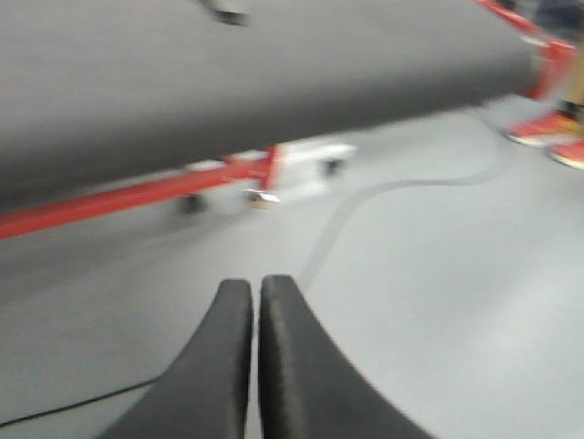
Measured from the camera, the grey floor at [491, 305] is 1.57 meters away.
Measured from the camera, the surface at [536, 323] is 1.56 meters away.
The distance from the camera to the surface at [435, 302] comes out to 1.54 meters.
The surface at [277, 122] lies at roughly 0.69 meters from the camera.
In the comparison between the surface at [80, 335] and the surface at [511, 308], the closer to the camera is the surface at [80, 335].
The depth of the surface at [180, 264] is 1.46 meters.
